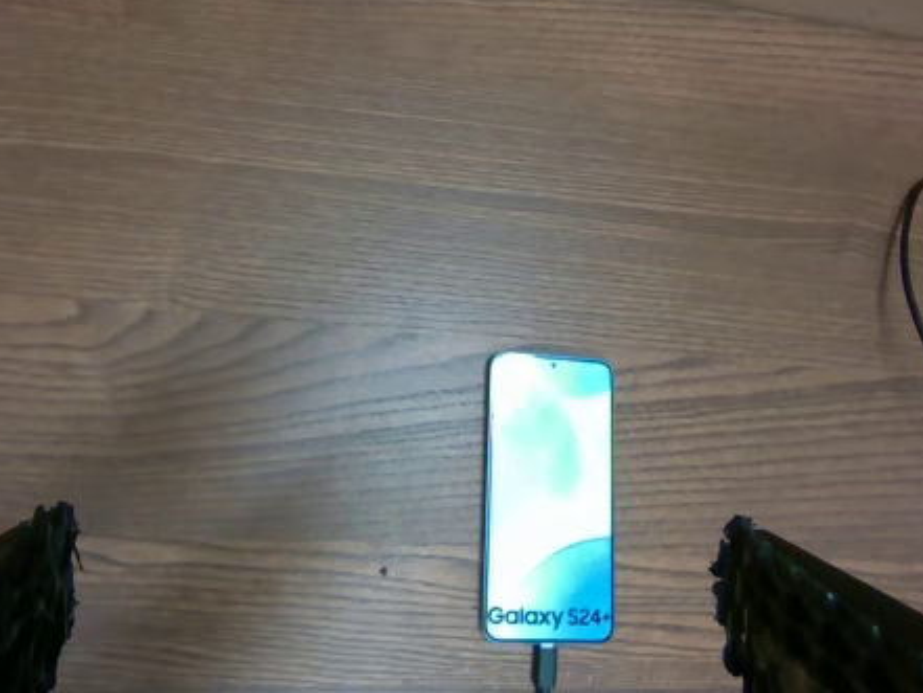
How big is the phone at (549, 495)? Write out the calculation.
True span ≈ 15.7 cm
Opposite edges: (549, 354), (549, 641)
Apparent span = 641 − 354 = 287 px
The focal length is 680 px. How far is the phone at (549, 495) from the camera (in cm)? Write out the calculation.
Distance = focal length × true span / apparent span = 680 × 15.7 / 287 = 37.2 cm
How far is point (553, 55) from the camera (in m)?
0.447
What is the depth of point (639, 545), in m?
0.394
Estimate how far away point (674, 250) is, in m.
0.434
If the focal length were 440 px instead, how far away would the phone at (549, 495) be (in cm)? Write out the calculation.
Distance = focal length × true span / apparent span = 440 × 15.7 / 287 = 24.1 cm
